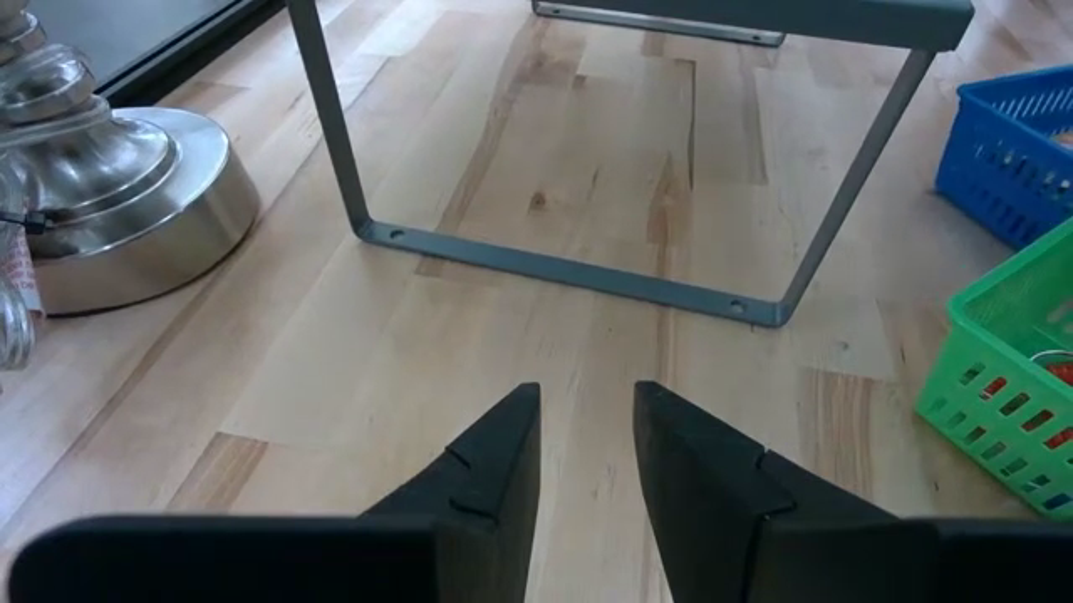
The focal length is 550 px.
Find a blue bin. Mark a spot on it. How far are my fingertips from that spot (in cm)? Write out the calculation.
Where the fingertips would meet: pixel (591, 402), depth ≈ 11.0 cm
Blue bin: pixel (1003, 178), depth ≈ 27.2 cm
Ahead = object depth - fingertip depth = 27.2 - 11.0 = 16.2 cm
Right of the fingertips ≈ 22.4 cm
Down from the fingertips ≈ -8.4 cm
Straight-line distance = sqrt(ahead^2 + right^2 + down^2) = sqrt(16.2^2 + 22.4^2 + (-8.4)^2) = 28.9 cm
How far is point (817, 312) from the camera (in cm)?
25.1
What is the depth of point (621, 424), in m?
0.211
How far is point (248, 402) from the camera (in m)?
0.216
